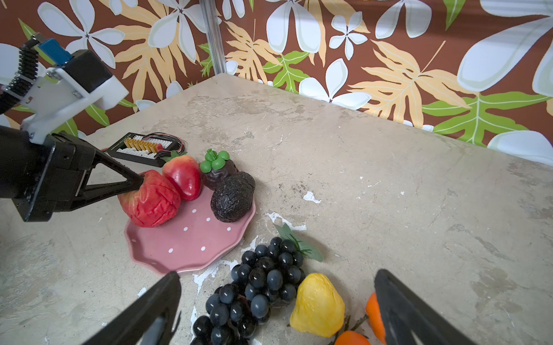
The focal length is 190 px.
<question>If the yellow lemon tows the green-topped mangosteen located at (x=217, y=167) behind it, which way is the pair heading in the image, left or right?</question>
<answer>right</answer>
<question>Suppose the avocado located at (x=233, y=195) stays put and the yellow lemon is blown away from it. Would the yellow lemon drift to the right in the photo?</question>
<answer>yes</answer>
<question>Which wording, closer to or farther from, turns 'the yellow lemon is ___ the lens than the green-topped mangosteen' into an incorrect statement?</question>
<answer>farther from</answer>
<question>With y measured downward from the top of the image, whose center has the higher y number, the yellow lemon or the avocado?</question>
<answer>the yellow lemon</answer>
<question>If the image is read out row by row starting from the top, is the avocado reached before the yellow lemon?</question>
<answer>yes</answer>
